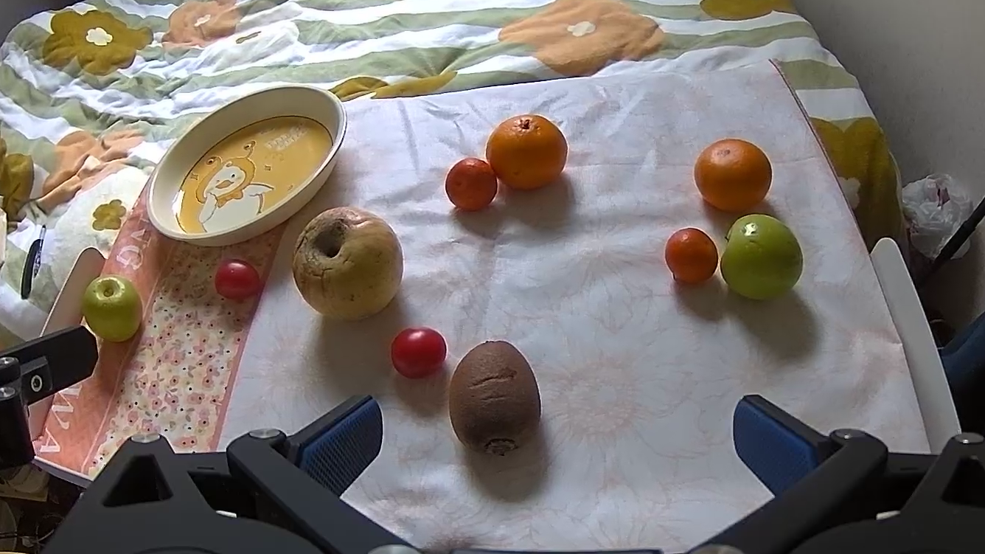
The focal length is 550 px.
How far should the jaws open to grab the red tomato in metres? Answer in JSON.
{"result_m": 0.035}
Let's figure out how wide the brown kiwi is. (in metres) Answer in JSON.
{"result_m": 0.049}
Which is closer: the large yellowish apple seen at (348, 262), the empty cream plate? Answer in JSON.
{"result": "large yellowish apple"}
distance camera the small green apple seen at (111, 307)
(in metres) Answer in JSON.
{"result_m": 0.314}
